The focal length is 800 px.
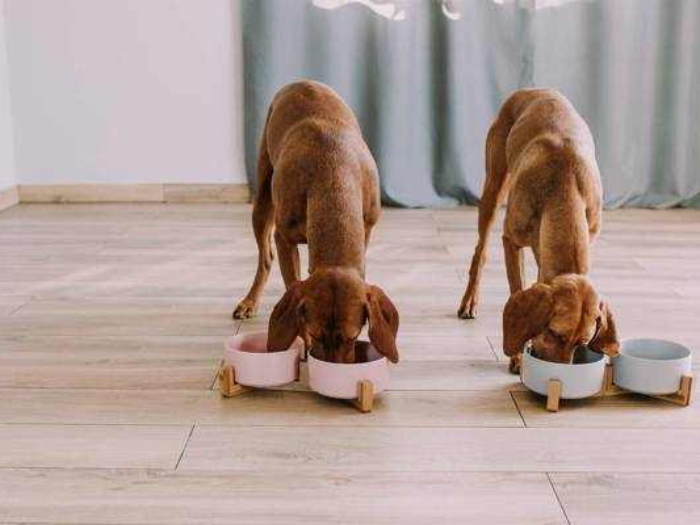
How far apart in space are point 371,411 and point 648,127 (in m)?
3.65

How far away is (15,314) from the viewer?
2784mm

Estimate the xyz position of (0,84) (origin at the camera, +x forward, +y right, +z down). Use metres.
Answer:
(4.83, -2.12, -1.08)

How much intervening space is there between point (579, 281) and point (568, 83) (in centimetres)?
328

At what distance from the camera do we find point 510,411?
201 cm

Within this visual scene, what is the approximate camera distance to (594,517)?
1.52m

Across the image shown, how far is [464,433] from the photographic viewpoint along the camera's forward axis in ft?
6.17

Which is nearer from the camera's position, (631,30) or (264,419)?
(264,419)

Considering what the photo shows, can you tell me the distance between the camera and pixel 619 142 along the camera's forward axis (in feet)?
16.2

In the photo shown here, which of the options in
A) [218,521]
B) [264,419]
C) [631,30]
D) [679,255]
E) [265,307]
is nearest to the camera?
[218,521]

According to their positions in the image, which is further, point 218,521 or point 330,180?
point 330,180

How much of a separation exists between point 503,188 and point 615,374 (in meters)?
0.98

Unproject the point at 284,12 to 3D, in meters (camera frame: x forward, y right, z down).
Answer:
(4.77, -0.39, -1.50)

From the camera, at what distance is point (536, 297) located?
1879mm

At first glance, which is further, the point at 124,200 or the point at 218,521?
the point at 124,200

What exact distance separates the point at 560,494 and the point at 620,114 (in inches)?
149

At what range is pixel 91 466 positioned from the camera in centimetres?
170

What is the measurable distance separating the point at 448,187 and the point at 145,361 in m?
3.03

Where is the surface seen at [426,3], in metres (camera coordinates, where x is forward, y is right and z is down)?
(4.76, 0.45, -1.54)

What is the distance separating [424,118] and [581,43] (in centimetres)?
104

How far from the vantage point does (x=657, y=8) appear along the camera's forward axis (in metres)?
4.77

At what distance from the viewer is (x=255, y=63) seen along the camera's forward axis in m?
4.82

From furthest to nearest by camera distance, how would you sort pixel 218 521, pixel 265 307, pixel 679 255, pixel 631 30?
1. pixel 631 30
2. pixel 679 255
3. pixel 265 307
4. pixel 218 521
